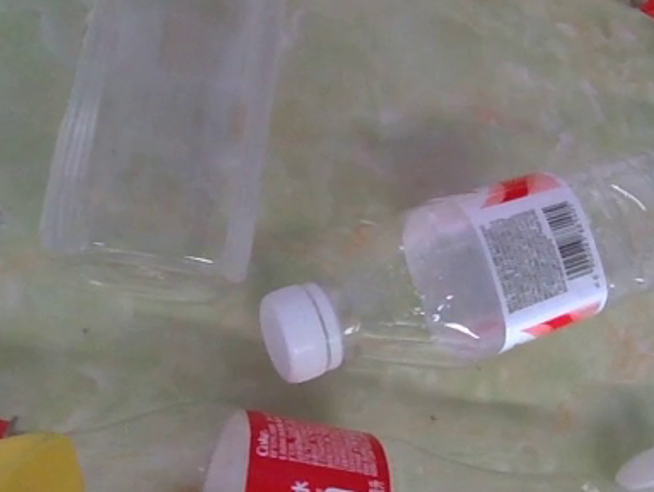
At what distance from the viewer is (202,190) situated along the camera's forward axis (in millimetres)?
259

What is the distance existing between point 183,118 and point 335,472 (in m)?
0.14

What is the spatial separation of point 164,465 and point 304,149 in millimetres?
137

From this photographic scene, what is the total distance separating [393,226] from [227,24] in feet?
0.37

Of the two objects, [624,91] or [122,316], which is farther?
[624,91]

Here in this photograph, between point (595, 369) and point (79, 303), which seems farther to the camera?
point (595, 369)

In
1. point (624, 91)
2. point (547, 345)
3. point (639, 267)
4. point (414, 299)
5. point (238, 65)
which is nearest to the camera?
point (414, 299)

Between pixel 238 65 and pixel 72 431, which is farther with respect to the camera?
pixel 238 65

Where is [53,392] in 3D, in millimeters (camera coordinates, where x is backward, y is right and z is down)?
(-235, -91, 49)

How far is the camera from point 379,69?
0.988 feet

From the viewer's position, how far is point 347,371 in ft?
0.88

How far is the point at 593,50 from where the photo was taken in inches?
13.65

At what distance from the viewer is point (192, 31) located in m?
0.27

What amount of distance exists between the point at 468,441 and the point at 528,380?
0.130ft

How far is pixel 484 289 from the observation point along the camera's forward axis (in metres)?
0.23

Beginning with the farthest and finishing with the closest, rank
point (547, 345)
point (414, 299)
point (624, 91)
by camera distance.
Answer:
point (624, 91)
point (547, 345)
point (414, 299)

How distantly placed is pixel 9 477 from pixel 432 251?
166mm

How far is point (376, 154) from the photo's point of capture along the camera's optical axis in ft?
0.96

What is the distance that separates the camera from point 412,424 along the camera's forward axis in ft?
0.89

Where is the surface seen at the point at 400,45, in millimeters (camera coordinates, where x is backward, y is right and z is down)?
(-307, 34, -93)

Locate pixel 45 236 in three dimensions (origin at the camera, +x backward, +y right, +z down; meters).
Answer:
(-0.192, -0.077, -0.003)

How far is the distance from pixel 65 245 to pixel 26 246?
0.198 feet

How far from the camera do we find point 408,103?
303mm
